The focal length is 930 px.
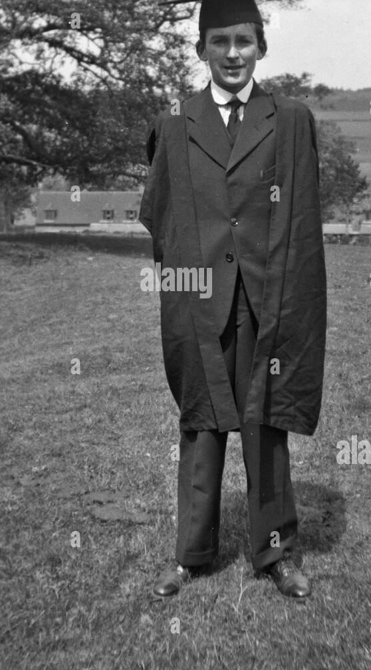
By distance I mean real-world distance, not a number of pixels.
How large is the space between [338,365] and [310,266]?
17.6 ft

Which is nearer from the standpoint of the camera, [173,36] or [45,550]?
[45,550]

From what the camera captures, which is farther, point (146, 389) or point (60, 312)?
point (60, 312)

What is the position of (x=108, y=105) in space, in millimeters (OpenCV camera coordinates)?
(-1970, -5893, 23733)

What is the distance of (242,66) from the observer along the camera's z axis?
161 inches

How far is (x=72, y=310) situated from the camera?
48.3 ft

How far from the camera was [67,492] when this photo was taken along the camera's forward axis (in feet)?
19.3

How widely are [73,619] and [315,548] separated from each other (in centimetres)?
135

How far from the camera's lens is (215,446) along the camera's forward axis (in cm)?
423

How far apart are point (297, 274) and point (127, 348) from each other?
7.02 metres

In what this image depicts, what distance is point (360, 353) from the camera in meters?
9.82

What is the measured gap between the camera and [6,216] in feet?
260

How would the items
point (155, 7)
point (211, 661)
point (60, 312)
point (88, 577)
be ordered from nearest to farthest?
1. point (211, 661)
2. point (88, 577)
3. point (60, 312)
4. point (155, 7)

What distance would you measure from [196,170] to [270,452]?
132 cm

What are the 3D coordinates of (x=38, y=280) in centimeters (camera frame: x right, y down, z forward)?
(-299, -110, 1884)

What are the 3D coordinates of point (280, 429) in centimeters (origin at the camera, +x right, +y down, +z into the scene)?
(42, 42, 419)

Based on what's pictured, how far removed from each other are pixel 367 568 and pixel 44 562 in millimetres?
1611

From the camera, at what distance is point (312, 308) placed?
4117 millimetres

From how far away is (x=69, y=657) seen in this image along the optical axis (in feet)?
12.3

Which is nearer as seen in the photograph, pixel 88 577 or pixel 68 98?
pixel 88 577

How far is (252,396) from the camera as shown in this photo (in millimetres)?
4066

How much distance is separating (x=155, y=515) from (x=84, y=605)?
1226mm

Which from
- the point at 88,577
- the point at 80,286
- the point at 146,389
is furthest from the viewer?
the point at 80,286
